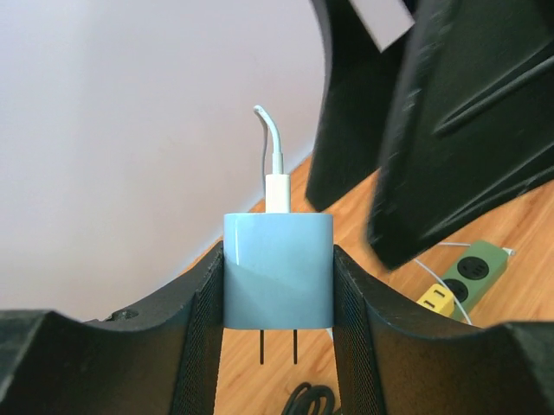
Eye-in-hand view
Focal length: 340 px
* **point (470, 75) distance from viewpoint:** 7.6 centimeters
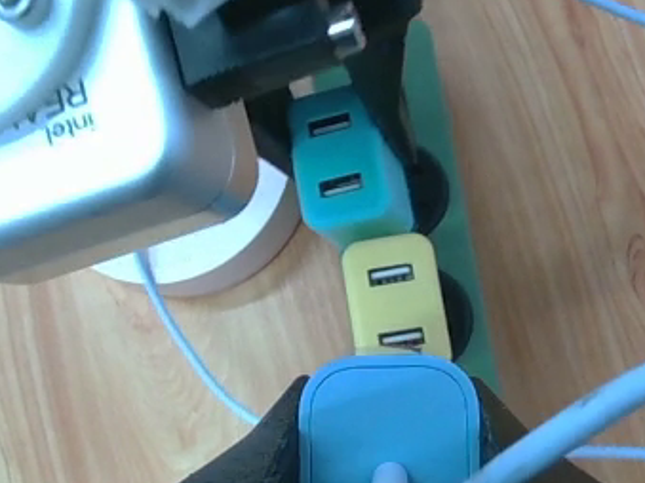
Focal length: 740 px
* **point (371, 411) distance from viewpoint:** 10.6 centimeters
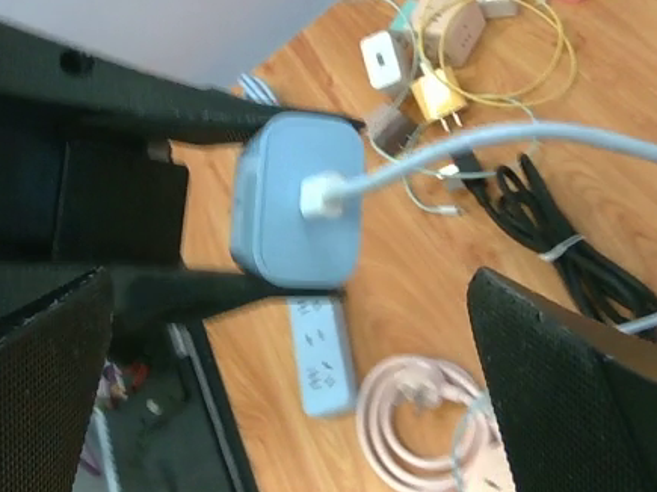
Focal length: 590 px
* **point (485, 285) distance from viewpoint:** 14.5 centimeters
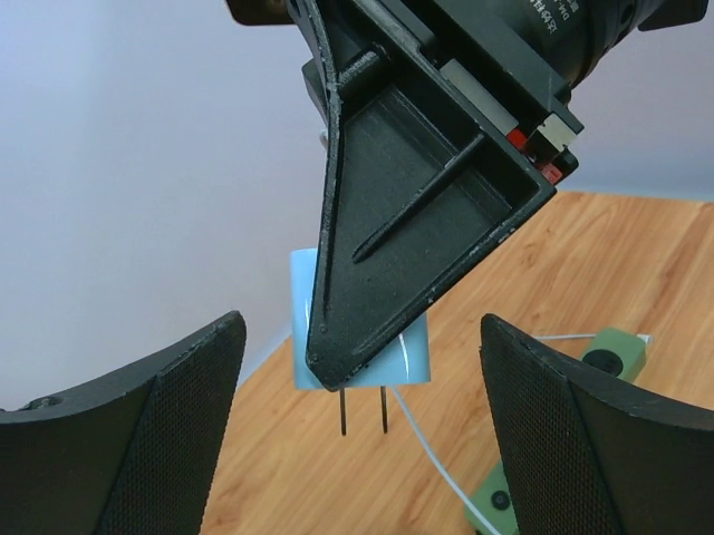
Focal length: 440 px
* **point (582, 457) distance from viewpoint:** 8.1 centimeters
